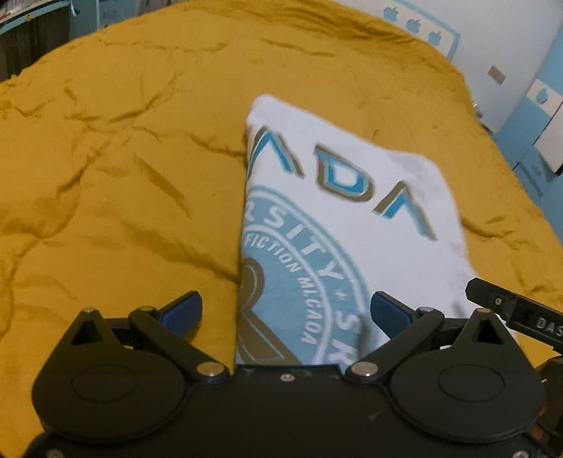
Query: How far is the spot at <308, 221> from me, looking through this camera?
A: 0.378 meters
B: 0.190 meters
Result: B
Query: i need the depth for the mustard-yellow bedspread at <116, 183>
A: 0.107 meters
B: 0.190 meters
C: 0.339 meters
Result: B
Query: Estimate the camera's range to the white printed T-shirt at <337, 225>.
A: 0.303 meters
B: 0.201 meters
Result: B
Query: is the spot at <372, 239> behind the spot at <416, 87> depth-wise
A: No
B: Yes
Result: A
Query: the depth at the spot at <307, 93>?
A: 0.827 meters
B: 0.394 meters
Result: B
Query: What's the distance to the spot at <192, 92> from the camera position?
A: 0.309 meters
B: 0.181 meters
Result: A
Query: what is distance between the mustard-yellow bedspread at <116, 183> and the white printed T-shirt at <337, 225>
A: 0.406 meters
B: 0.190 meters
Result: B
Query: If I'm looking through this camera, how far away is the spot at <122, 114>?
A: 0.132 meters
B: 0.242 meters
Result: B
